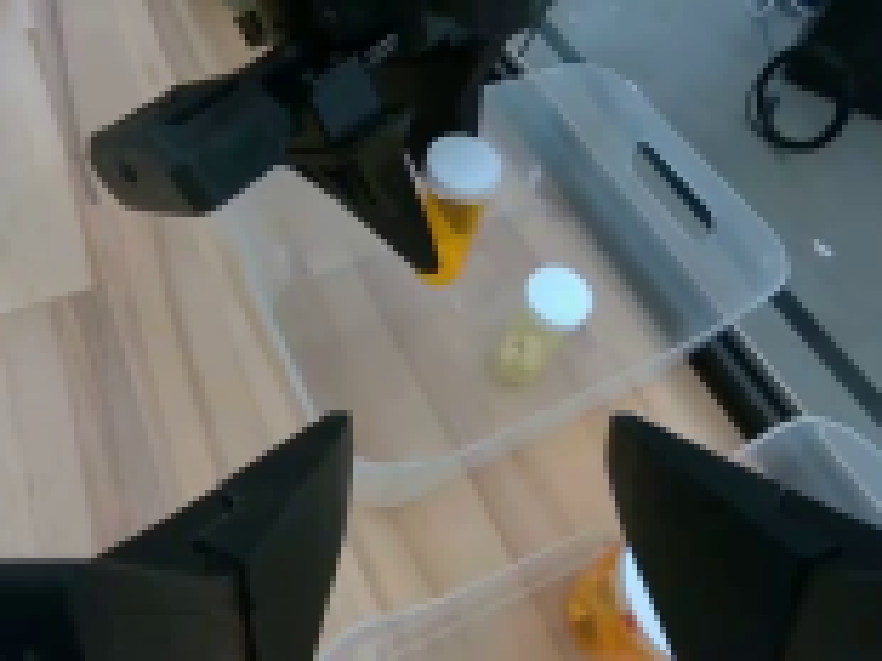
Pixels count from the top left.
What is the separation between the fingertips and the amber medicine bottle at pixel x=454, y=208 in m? About 0.120 m
